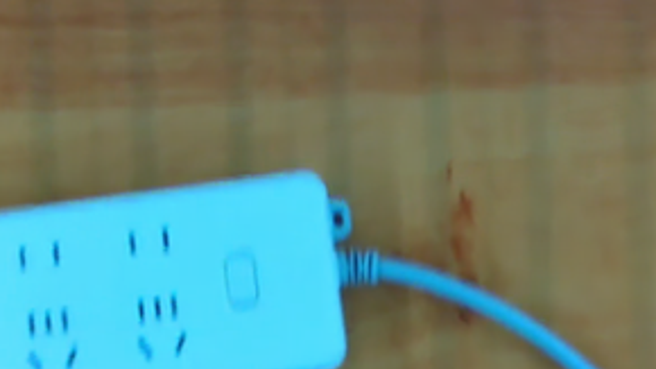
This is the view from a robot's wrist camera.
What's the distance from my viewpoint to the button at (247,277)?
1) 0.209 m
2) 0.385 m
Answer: 2
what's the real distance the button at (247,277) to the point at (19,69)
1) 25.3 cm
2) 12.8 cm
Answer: 2
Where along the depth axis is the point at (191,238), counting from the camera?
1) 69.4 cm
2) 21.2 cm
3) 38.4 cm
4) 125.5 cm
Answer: 3
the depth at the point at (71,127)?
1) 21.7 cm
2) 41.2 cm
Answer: 2
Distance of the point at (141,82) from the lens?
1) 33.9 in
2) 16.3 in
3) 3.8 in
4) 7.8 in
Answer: 2
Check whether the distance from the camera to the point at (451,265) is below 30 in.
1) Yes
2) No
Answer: 1
